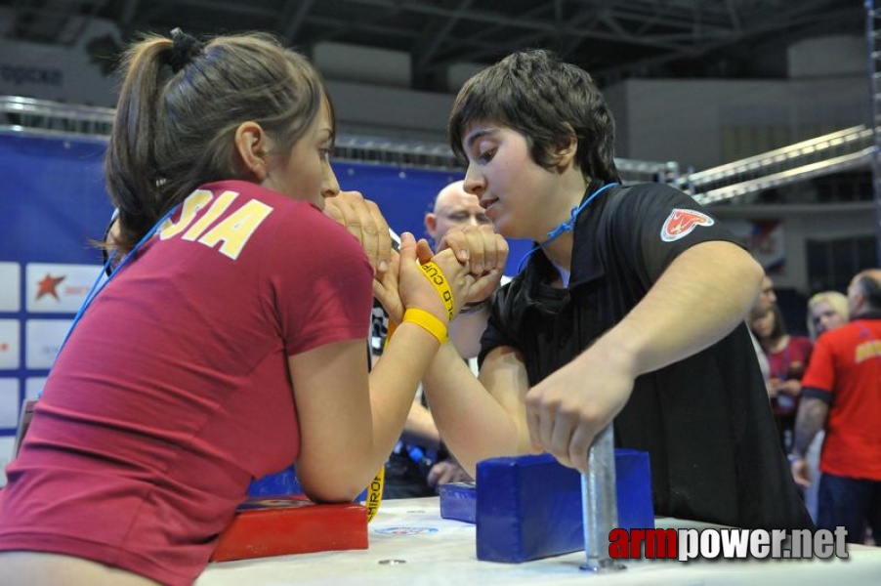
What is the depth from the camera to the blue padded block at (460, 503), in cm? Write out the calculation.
Opposite edges: (461, 482), (461, 521)
Real size across the view ≈ 5.0 cm
Apparent size = 521 - 482 = 39 px
Focal length ≈ 920 px
Depth = focal length · real size / apparent size = 920 · 5.0 / 39 = 117.9 cm
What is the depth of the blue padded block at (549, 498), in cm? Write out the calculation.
Opposite edges: (475, 513), (653, 500)
Real size across the view ≈ 16.5 cm
Apparent size = √((653 - 475)² + (513 - 500)²) = 178 px
Depth = focal length · real size / apparent size = 920 · 16.5 / 178 = 85.3 cm
